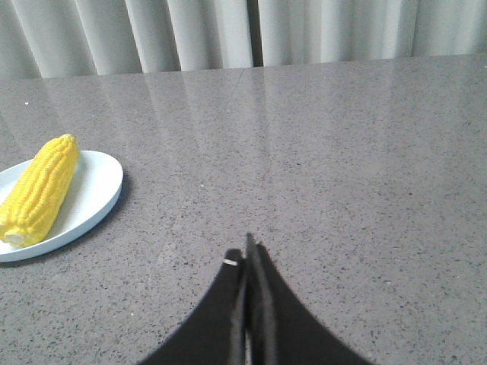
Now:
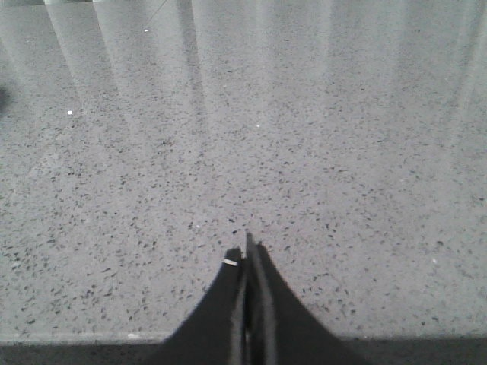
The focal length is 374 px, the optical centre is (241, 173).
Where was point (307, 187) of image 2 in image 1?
[358, 294]
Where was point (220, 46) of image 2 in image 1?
[290, 132]
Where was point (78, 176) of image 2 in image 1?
[191, 266]
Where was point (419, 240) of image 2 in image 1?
[439, 352]
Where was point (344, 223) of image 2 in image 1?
[384, 331]
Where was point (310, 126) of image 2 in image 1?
[364, 232]
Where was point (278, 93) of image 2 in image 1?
[339, 193]
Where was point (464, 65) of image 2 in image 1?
out of view
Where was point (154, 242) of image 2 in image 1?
hidden
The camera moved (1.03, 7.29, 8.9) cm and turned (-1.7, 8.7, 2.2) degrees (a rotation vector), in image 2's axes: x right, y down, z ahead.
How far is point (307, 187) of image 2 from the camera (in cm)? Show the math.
Same point in image 1: (358, 294)
Lens distortion: small
With the camera's turn undone = (358, 294) rotated by (1.7, -8.7, -2.2) degrees = (301, 275)
Disparity in y = 275 - 187 = 88 px
Pixels from centre = 275 - 173 = 102 px
Depth = (focal length * move down - pixels from centre * move ahead) / disparity = (374 * 7.29 - 102 * 8.9) / 88 = (2726.46 - 907.8) / 88 = 1818.66 / 88 = 20.7 cm
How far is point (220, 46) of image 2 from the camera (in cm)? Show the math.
Same point in image 1: (290, 132)
Lens distortion: small
With the camera's turn undone = (290, 132) rotated by (1.7, -8.7, -2.2) degrees = (231, 120)
Disparity in y = 120 - 46 = 74 px
Pixels from centre = 120 - 173 = -53 px
Depth = (focal length * move down - pixels from centre * move ahead) / disparity = (374 * 7.29 - (-53) * 8.9) / 74 = (2726.46 - (-471.7)) / 74 = 3198.16 / 74 = 43.2 cm
